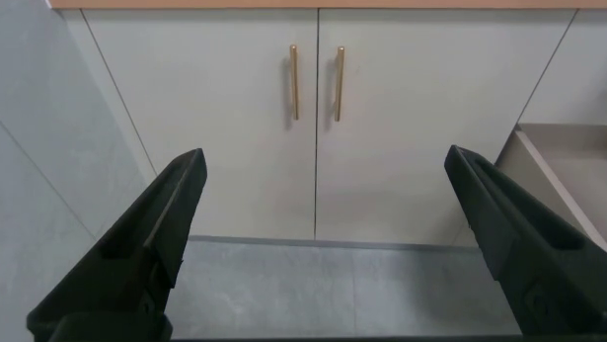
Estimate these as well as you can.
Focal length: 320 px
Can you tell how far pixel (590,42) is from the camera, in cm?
54.8
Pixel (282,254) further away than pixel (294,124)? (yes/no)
yes
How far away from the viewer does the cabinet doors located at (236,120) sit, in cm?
68.2
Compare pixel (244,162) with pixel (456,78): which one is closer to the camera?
pixel (456,78)
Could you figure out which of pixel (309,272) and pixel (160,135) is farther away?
pixel (309,272)
